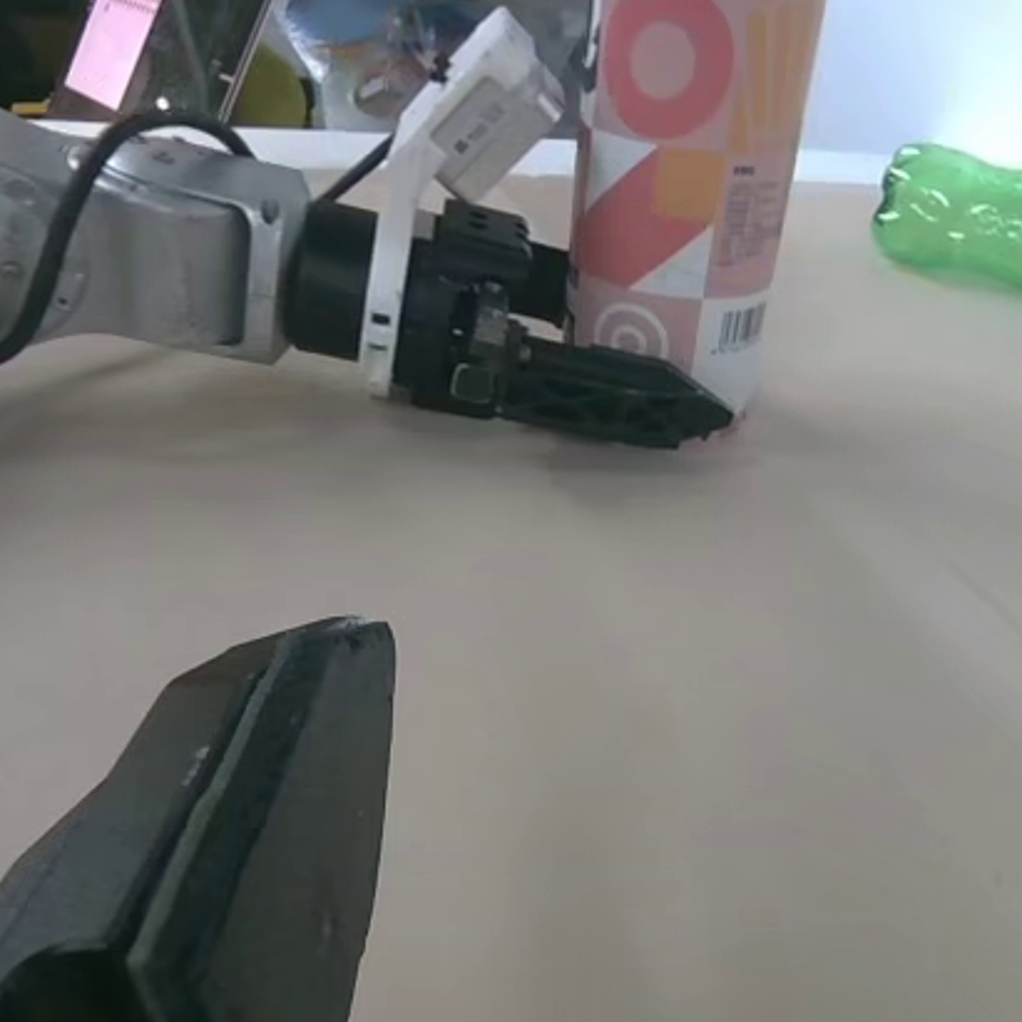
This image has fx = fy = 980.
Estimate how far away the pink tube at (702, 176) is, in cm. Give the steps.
Actual span ≈ 6.0 cm
Edges: (580, 168), (789, 183)
Span in pixels = √((789 - 580)² + (183 - 168)²) = 210 px
Depth = focal length · actual span / span in pixels = 980 · 6.0 / 210 = 28.0 cm
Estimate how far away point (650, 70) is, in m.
0.256
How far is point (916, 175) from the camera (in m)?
0.507
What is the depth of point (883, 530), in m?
0.278
